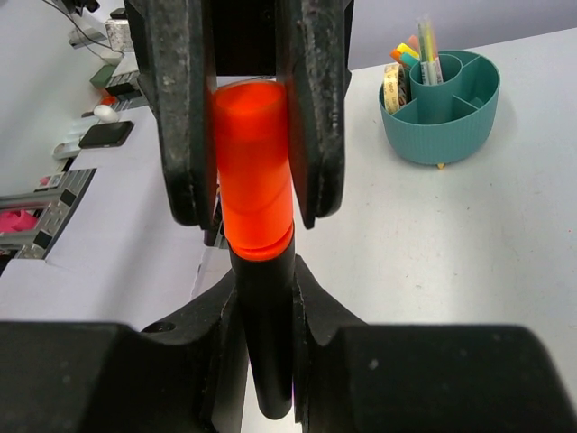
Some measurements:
Give me the direct distance from pixel (36, 91) to pixel (118, 17). Measure in inches.

91.4

Please give distance of pixel (133, 197) from pixel (513, 56). Measure in inches.

29.1

the depth at pixel (513, 56)? Measure in inches.

22.6

If I'm looking through this camera, how far away is pixel (118, 17)? Measure in inches.

14.4

Pixel (133, 197) — depth? Measure in inches.

28.6

Estimate the distance between the camera and pixel (414, 344). Measure in inches.

1.3

Estimate how far from the lens pixel (36, 91) is. Measure in inches.

84.4

